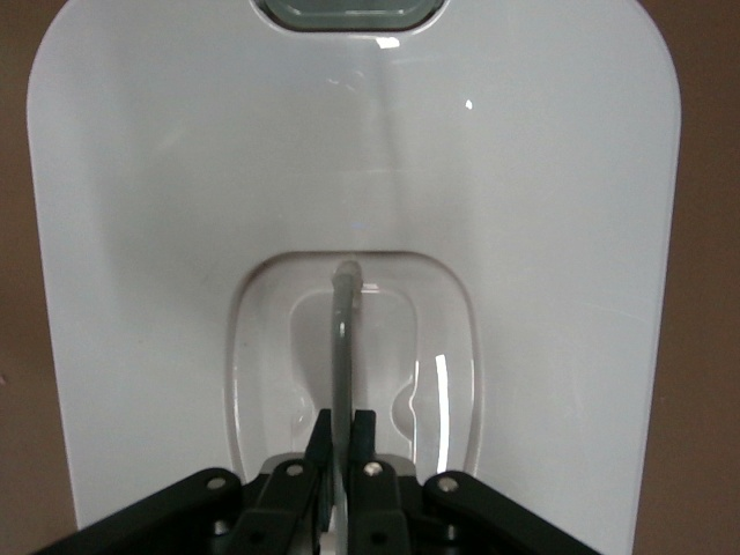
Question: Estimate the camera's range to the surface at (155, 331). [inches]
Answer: Roughly 7.3 in from the viewpoint.

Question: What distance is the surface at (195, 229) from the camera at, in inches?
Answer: 6.9 in or so.

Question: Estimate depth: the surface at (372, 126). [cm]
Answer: Looks like 16.3 cm.

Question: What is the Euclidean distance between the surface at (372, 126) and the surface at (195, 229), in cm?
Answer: My estimate is 7.9 cm.

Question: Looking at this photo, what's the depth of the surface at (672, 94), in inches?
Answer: Around 5.6 in.

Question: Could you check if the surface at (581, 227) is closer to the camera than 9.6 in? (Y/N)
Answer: Y

